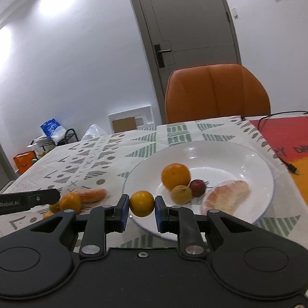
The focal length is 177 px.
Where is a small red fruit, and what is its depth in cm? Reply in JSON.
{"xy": [198, 188], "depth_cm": 23.0}
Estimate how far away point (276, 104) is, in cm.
94.5
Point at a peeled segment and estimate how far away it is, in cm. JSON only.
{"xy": [93, 194], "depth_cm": 28.7}
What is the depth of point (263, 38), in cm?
80.1
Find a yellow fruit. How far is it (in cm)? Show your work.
Pixel: (182, 194)
Edges: (170, 196), (191, 193)
Apparent size = √((191 − 170)² + (196 − 193)²) = 21 px
Actual size ≈ 2.9 cm
Depth = focal length × actual size / apparent size = 177 × 2.9 / 21 = 24.4 cm
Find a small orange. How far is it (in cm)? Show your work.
Pixel: (142, 203)
Edges: (142, 190), (142, 217)
Apparent size = 217 − 190 = 27 px
Actual size ≈ 2.0 cm
Depth = focal length × actual size / apparent size = 177 × 2.0 / 27 = 13.1 cm
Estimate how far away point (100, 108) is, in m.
1.80
